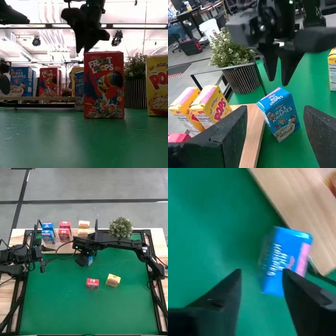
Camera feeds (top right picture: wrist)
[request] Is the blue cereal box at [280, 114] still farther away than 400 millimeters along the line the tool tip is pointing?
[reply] No.
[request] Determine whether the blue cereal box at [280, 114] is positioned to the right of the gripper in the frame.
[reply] Yes.
